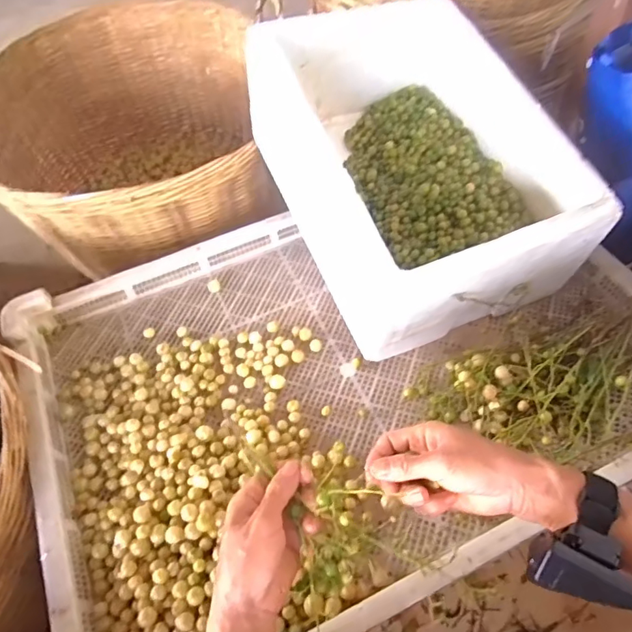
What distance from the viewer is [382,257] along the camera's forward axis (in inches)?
20.62

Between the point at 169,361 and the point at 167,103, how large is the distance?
0.806 metres

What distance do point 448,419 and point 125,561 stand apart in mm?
399

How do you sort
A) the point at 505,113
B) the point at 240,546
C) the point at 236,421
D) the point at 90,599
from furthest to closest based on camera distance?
1. the point at 505,113
2. the point at 236,421
3. the point at 90,599
4. the point at 240,546

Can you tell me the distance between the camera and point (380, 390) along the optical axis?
0.640 m

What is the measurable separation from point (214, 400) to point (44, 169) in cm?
77.7

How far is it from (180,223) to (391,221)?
0.368 metres

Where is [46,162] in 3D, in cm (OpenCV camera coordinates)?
(-57.3, -31.9, 113.4)

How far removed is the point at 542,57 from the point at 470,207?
1.357ft

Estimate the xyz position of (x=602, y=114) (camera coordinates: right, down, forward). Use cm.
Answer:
(40.2, -27.6, 68.6)

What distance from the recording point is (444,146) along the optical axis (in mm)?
741

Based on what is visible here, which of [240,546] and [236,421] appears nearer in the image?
[240,546]

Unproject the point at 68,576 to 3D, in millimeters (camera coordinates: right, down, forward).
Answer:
(-263, 280, 509)

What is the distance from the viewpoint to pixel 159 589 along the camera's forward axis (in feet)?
1.605

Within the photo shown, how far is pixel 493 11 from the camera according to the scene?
0.831 m

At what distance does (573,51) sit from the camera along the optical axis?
2.735 ft

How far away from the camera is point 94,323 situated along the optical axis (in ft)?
2.517

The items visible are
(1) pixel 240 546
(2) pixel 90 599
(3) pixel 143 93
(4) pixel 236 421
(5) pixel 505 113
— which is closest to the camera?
(1) pixel 240 546

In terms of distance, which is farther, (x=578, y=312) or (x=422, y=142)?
(x=422, y=142)

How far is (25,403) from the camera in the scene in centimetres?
63.6

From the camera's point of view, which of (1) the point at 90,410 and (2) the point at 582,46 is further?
(2) the point at 582,46

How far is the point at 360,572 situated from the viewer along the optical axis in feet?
1.583

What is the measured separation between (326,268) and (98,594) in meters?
0.470
